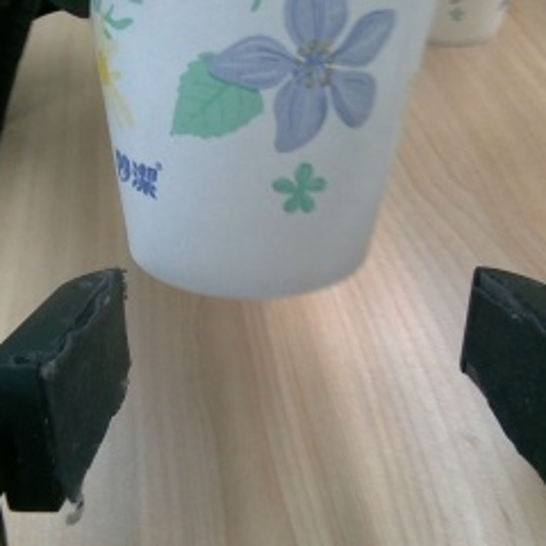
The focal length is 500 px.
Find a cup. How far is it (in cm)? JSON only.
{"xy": [258, 85], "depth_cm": 6.9}
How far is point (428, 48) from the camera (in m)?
0.31
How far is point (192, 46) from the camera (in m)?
0.07
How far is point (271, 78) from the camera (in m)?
0.07
